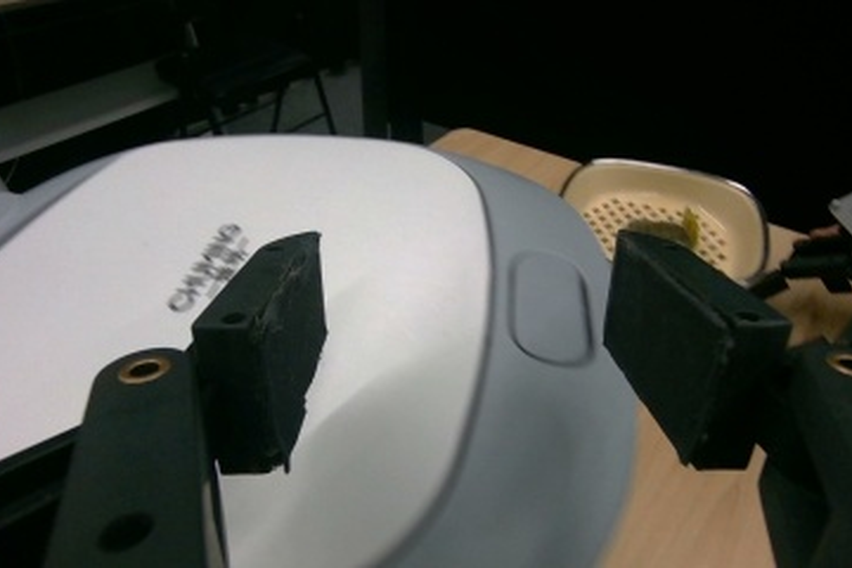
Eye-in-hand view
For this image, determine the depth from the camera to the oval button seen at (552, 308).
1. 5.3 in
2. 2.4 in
1
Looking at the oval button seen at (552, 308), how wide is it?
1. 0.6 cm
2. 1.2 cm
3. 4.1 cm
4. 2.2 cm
4
